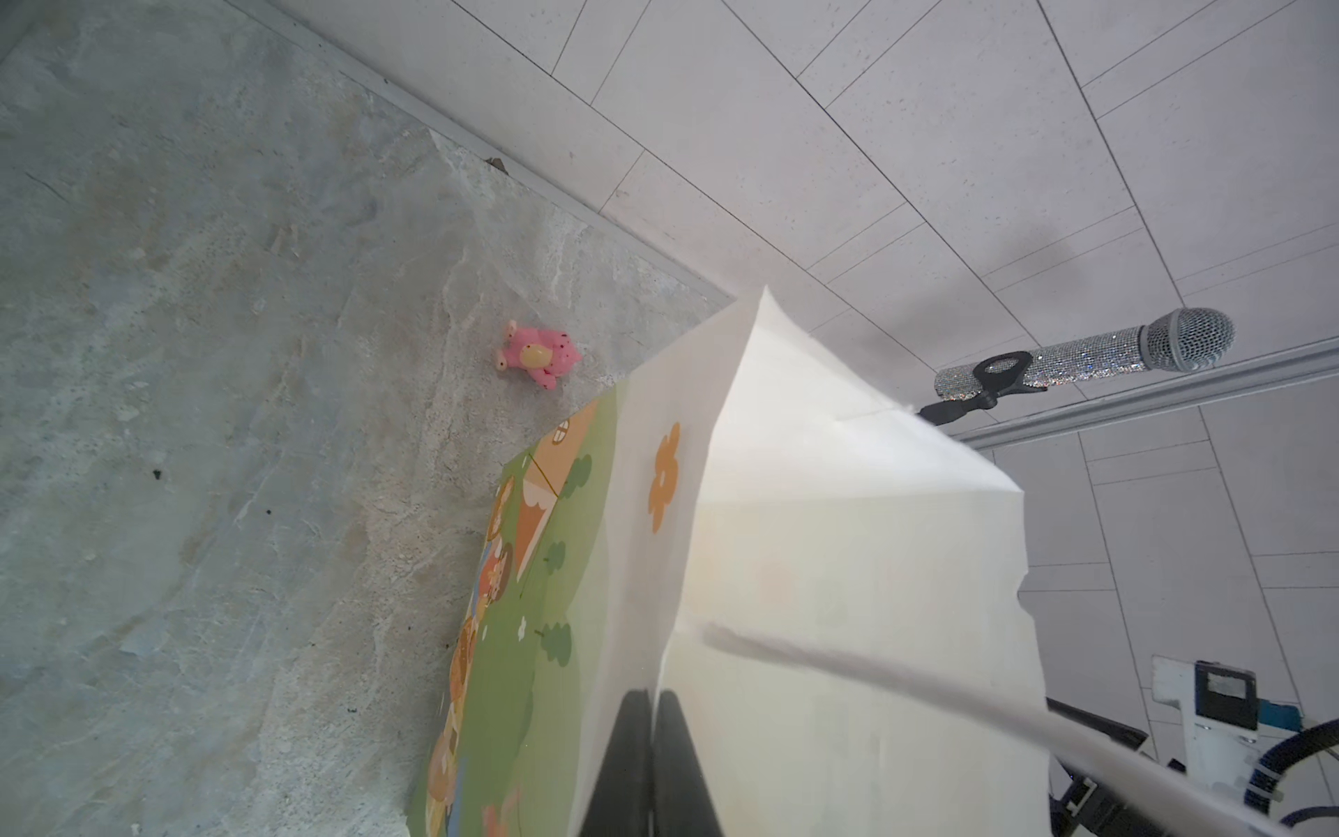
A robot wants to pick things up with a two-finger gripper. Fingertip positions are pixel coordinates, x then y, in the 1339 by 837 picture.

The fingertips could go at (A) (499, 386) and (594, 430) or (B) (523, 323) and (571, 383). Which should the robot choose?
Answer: B

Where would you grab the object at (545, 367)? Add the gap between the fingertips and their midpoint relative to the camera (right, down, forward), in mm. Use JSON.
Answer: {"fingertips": [[487, 333], [584, 379]], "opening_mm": 85, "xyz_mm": [-92, -59, 378]}

